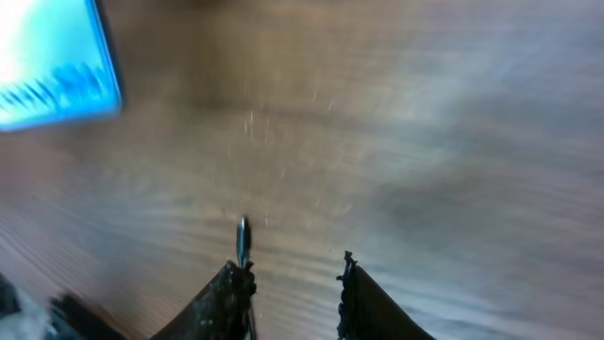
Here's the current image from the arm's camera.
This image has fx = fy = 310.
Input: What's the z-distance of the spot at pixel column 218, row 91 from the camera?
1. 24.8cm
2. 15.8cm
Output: 1. 24.8cm
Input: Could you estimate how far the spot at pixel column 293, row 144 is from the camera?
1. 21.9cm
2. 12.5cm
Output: 1. 21.9cm
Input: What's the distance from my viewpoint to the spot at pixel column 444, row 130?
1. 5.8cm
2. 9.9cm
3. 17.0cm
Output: 3. 17.0cm
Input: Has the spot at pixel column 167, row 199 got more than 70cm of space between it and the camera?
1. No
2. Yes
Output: 1. No
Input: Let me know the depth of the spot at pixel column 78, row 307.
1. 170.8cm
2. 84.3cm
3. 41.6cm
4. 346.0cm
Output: 3. 41.6cm
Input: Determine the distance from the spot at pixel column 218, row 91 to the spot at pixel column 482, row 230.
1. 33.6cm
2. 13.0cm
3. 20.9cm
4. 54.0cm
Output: 3. 20.9cm
